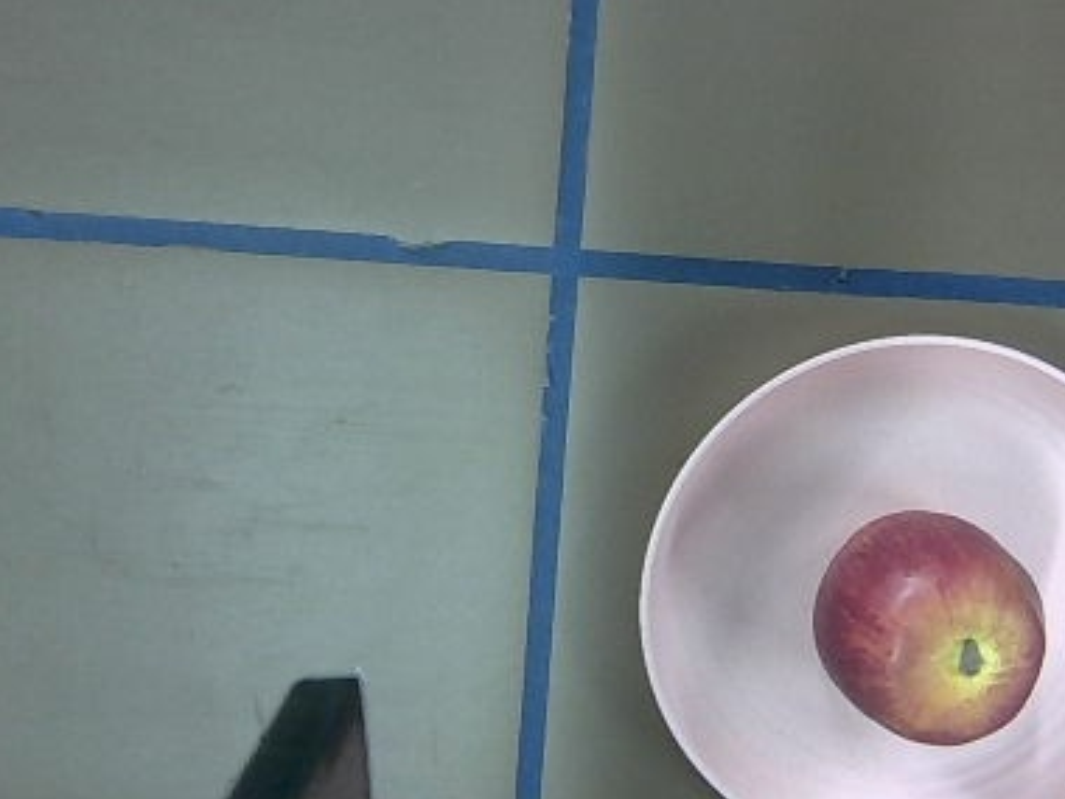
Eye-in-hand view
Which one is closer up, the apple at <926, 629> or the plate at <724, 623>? The apple is nearer the lens.
